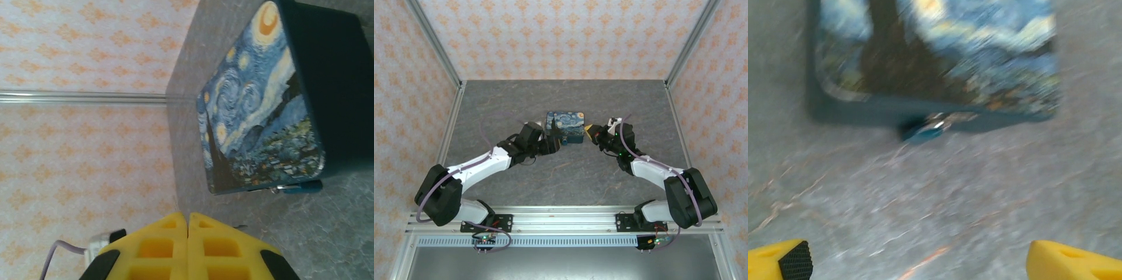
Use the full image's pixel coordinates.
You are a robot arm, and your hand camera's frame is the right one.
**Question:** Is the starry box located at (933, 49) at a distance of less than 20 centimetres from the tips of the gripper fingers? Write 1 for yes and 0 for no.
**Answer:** 1

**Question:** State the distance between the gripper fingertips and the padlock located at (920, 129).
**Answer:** 0.113 metres from the fingertips.

